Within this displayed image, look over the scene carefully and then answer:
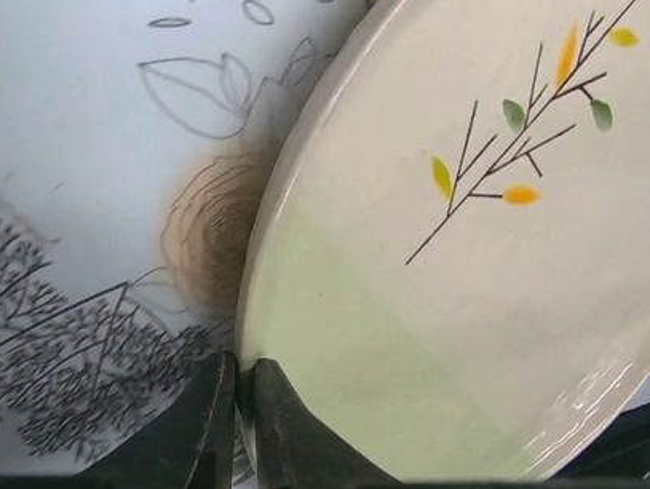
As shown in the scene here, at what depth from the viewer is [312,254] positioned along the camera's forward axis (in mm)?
150

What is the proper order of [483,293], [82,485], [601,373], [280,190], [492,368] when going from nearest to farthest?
[82,485] < [280,190] < [483,293] < [492,368] < [601,373]

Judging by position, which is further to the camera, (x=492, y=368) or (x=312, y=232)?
(x=492, y=368)

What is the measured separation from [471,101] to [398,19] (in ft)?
0.109

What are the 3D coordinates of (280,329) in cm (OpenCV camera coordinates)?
(-1.1, 2.1, 15.2)

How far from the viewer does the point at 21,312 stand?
0.121m

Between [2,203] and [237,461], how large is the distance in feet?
0.322

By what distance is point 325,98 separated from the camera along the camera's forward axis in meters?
0.138

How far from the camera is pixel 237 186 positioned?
140mm

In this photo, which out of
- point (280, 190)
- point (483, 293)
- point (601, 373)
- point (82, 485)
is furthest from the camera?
point (601, 373)

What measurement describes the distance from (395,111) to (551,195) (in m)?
0.072

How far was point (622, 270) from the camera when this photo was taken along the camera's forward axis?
238mm

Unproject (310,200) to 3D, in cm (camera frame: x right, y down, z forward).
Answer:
(-0.4, -1.0, 14.4)

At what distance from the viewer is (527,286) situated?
20.9 centimetres

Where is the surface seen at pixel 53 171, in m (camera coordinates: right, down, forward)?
(-0.052, -0.014, 0.115)

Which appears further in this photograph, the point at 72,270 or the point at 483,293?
the point at 483,293

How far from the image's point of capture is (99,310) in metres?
0.131

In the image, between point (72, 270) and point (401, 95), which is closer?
point (72, 270)

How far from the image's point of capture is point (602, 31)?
18.0 cm

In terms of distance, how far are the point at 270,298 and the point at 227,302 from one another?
12 mm

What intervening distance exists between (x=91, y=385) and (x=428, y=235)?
0.095 m

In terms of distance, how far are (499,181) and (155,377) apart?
10.7 centimetres

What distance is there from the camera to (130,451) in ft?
0.275
